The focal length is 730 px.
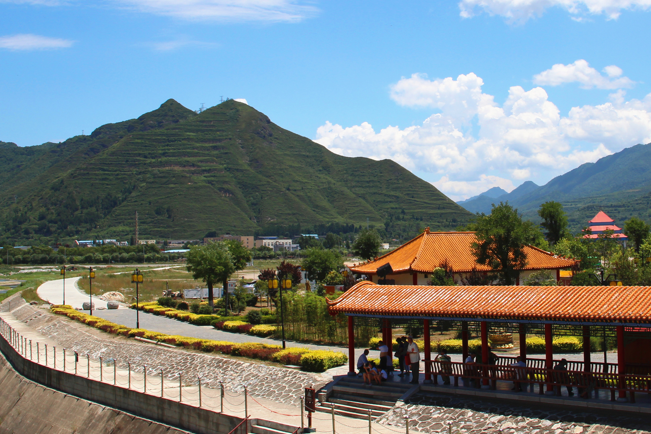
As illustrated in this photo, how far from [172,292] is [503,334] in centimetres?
4964

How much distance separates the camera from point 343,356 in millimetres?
29784

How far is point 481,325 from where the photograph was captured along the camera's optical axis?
24.6 m

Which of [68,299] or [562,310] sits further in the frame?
[68,299]

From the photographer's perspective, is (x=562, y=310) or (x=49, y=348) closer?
(x=562, y=310)

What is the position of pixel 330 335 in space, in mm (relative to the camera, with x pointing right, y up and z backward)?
(318, -5785, -36546)

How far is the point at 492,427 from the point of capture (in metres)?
19.8

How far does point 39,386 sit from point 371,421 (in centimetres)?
2329

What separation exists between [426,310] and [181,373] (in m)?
14.5

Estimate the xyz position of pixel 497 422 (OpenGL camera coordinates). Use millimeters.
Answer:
(4699, -5594, -19971)

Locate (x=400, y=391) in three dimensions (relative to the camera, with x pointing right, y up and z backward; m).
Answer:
(2.40, -5.48, -23.35)

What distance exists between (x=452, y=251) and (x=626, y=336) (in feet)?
91.7

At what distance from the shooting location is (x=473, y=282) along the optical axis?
147 ft

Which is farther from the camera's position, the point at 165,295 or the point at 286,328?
the point at 165,295

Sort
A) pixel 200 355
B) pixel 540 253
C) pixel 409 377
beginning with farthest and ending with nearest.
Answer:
pixel 540 253 → pixel 200 355 → pixel 409 377

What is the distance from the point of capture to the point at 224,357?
33.1m

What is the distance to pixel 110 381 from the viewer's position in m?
33.3

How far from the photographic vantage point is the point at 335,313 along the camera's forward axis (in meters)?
25.6

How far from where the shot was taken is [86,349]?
43925mm

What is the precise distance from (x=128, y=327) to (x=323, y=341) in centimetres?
1557

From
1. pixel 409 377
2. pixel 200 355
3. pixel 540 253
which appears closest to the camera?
pixel 409 377

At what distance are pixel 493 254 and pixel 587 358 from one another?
73.6 feet

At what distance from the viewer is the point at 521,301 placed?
2175cm
